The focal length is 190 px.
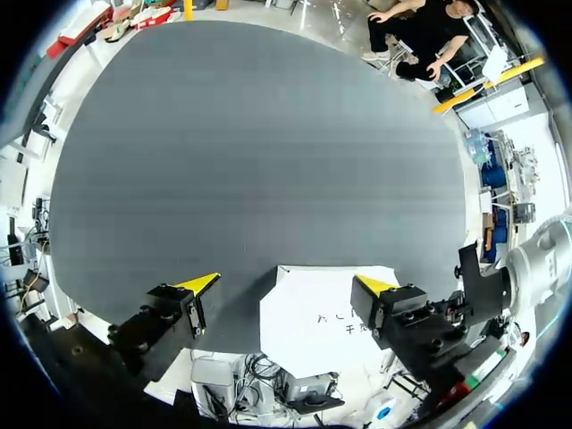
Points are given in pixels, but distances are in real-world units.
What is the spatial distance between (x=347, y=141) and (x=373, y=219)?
0.15 meters

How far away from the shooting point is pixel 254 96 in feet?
0.91

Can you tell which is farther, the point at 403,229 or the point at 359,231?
the point at 403,229

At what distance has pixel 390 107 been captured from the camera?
1.236 ft

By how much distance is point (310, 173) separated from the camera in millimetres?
293

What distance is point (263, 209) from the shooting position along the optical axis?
26.8 centimetres

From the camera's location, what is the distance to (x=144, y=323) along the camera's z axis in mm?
47

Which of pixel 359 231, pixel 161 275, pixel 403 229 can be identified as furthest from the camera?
pixel 403 229

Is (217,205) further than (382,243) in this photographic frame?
No

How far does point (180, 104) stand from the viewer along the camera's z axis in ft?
0.79

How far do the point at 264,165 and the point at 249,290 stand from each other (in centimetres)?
18.5

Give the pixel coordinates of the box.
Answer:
[314, 312]

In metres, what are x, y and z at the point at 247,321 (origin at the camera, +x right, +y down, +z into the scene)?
(-0.061, 0.169, 0.246)

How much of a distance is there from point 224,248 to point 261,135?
0.581 feet

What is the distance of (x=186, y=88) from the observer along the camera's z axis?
0.24 m

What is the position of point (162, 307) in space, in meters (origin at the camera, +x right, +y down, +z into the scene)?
(-0.055, 0.043, 0.061)

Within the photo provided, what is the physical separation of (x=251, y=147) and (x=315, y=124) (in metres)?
0.12

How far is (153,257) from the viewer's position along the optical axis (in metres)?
0.22
